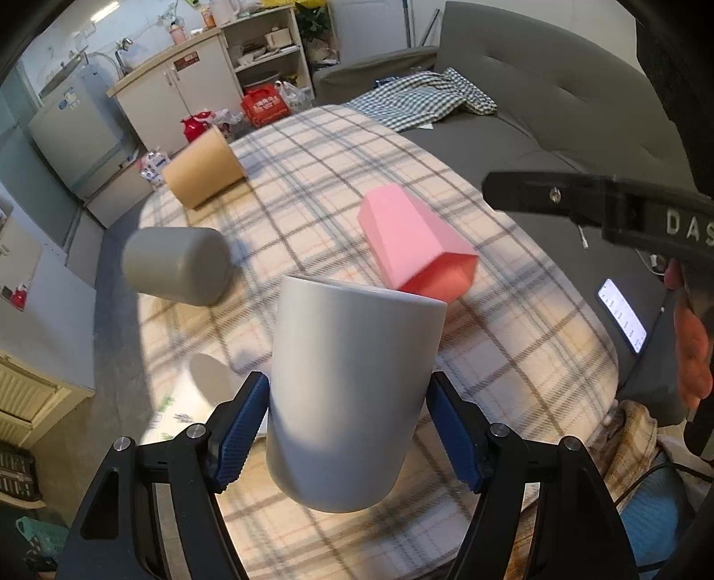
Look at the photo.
> How far does the white cup at pixel (x=353, y=393) lie from the point of view of this shot?
Around 88 mm.
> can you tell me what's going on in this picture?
a black gripper with blue pads is holding a white cup upright, with several other cups lying on their sides behind it and a grey sofa off to the right.
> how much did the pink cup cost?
can't tell from the photo
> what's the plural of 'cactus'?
cacti or cactuses
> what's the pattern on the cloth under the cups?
plaid
